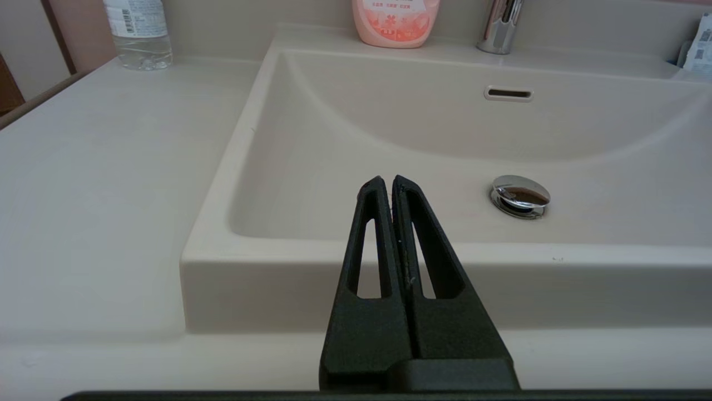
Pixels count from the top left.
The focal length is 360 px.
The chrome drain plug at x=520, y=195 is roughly 6.8 cm across.
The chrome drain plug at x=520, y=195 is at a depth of 43.2 cm.
